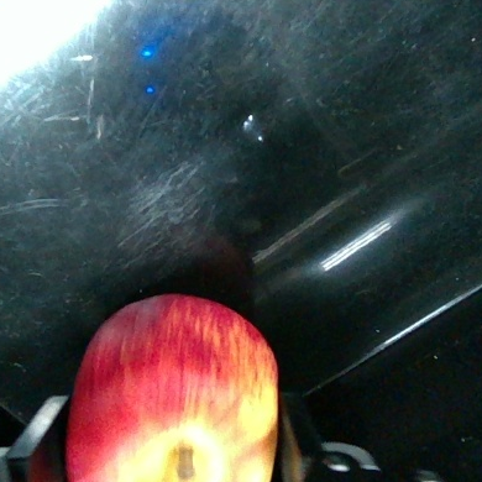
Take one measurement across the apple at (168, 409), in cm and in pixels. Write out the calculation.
Actual span ≈ 6.0 cm
Opposite edges: (69, 409), (277, 409)
Span in pixels = 277 − 69 = 208 px
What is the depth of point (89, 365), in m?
0.142
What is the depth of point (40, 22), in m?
0.143
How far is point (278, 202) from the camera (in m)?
0.172
